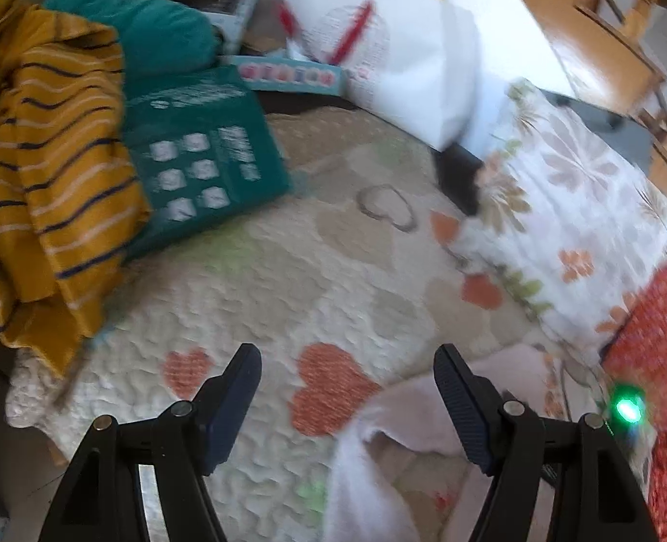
> Is the surface at column 460, row 75 nearer than 800 mm to the camera or not? Return a boolean.
true
> How much distance lies between the pale pink baby garment at column 366, row 493 and the surface at column 411, row 470, point to point, in millimetres? It may not be in the frame, in which case answer 'n/a'.
approximately 84 mm
> Tell me how far into the scene the floral pillow at column 570, row 197 sits, measured from the camera. In millimetres, please. It may not be in the frame, in which case answer 'n/a'.
approximately 382 mm
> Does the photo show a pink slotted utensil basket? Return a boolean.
false
> Quick sanity check: the teal package at column 202, row 158 more than 600 mm out from the camera? Return a boolean. It may not be in the frame, in which case answer 'n/a'.
false
